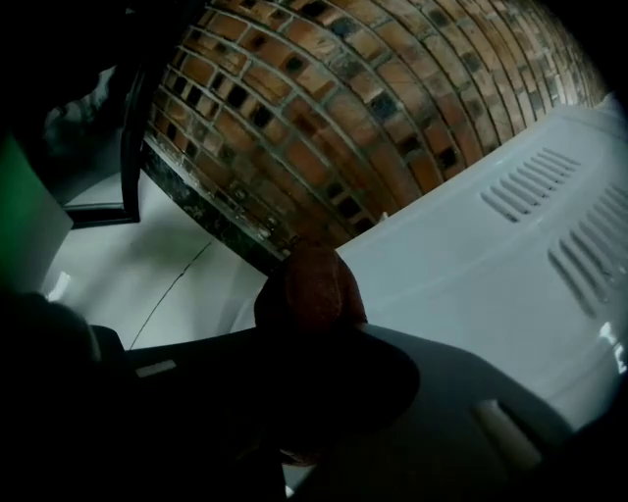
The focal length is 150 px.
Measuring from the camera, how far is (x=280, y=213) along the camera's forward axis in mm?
369

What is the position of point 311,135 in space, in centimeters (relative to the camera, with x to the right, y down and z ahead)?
(-0.9, -21.3, 24.6)

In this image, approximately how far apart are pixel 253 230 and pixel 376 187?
0.34m

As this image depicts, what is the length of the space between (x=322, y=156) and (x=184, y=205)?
0.44m

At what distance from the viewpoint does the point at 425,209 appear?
0.448 ft

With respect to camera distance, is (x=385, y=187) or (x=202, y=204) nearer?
(x=385, y=187)

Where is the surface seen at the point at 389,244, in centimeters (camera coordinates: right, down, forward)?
(7.9, -0.2, 15.2)

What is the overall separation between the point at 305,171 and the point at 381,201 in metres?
0.18

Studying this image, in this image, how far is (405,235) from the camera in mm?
140

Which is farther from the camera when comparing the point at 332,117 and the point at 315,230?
the point at 315,230

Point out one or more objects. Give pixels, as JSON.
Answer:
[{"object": "cloth", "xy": [312, 289]}]

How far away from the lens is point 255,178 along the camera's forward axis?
1.041 ft

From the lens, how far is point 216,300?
0.36 metres

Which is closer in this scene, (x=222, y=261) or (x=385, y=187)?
(x=385, y=187)

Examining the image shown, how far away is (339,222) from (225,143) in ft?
1.09

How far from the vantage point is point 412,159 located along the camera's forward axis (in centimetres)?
23.8

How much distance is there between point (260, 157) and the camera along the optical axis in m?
0.28

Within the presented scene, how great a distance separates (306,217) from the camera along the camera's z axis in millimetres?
365
